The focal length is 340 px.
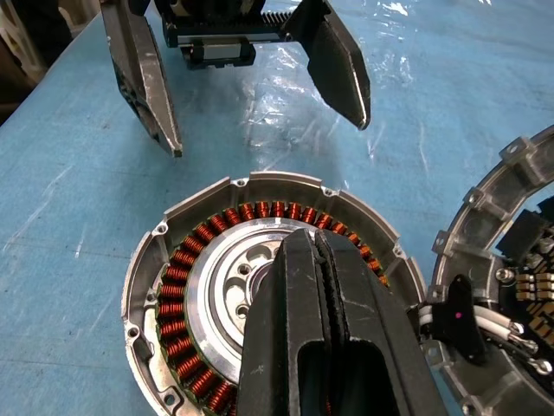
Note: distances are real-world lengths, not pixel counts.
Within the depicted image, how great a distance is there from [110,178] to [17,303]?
0.223 feet

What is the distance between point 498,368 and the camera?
8.3cm

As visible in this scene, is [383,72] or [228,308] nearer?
[228,308]

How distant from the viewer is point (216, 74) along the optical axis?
0.236 metres

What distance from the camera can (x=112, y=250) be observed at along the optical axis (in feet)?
0.475

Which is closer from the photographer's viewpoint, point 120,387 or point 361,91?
point 120,387

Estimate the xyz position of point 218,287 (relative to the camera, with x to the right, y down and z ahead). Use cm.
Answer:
(-1.8, 2.5, 10.9)

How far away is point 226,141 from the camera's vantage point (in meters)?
0.196

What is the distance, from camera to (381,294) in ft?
0.227

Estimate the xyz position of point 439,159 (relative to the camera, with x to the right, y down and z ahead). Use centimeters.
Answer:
(10.6, -3.3, 21.9)

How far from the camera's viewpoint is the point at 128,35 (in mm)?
126

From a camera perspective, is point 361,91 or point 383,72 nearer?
point 361,91

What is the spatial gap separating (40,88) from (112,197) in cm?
10.6

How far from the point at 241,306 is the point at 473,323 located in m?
0.066

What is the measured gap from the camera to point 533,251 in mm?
90

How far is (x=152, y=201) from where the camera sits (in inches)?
6.41

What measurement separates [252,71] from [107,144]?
0.116 metres

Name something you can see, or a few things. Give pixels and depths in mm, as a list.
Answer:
- housing [217, 252]: 117 mm
